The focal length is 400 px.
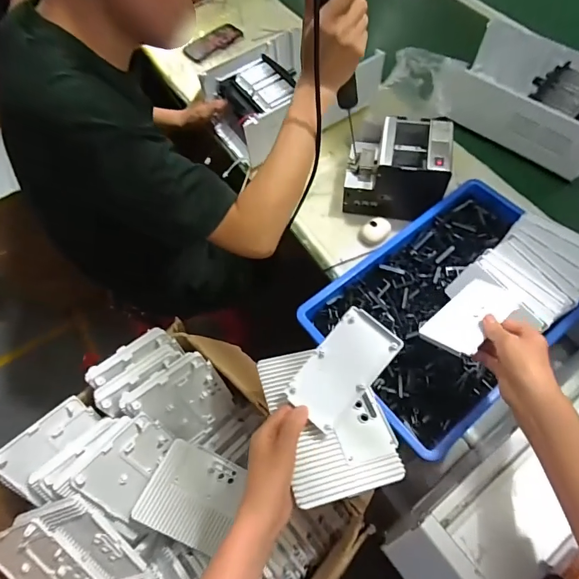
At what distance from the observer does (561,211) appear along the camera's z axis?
2.735 ft

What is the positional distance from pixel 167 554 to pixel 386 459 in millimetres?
432

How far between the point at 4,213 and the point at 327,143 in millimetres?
967

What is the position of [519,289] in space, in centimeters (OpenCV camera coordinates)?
(34.7, 0.0, 60.7)

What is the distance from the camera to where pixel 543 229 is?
0.65 m

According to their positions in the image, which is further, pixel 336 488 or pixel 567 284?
pixel 567 284

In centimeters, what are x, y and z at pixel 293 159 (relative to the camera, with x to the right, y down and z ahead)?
(0.6, -19.5, 60.4)

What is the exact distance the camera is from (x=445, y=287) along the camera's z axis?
67.4 centimetres

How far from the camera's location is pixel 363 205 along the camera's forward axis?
31.14 inches

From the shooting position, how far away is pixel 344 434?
0.48 m

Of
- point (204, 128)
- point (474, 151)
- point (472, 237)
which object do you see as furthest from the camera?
point (204, 128)

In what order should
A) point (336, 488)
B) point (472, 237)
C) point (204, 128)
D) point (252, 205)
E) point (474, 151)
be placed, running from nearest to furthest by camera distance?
point (336, 488) → point (252, 205) → point (472, 237) → point (474, 151) → point (204, 128)

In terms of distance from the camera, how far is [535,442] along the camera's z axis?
15.49 inches

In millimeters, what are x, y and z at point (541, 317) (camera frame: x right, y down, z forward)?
(368, 41, 585)

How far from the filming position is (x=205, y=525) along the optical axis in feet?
2.05

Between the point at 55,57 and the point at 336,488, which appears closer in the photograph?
the point at 336,488

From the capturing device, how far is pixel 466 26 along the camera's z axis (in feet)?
4.37

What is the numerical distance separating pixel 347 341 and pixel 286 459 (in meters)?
0.15

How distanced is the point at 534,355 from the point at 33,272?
148.5cm

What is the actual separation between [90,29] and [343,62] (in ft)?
1.21

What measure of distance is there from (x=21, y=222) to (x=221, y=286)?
726 millimetres

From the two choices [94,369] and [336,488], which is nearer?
[336,488]

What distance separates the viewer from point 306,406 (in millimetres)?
462
